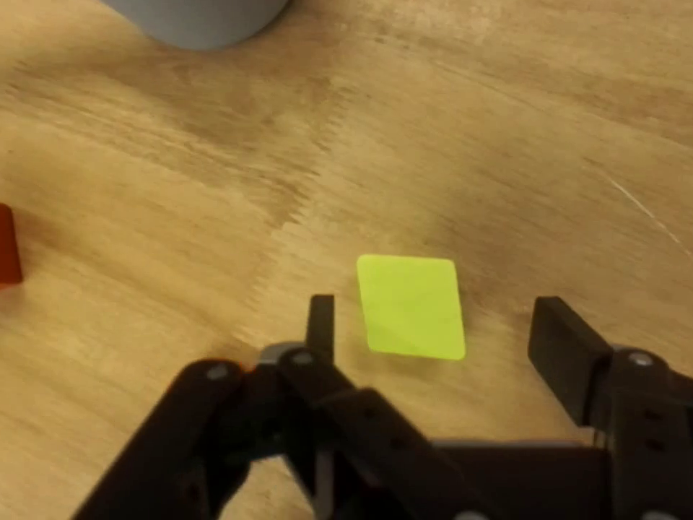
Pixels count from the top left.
Is it the spot at pixel (546, 276) or the yellow cube seen at (413, 307) that's closer to the camera?
The yellow cube seen at (413, 307).
Nearer to camera: the spot at pixel (201, 469), or the spot at pixel (449, 211)?
The spot at pixel (201, 469).
Looking at this photo, is the spot at pixel (3, 70) or the spot at pixel (512, 243) farther from where the picture was taken?
The spot at pixel (3, 70).
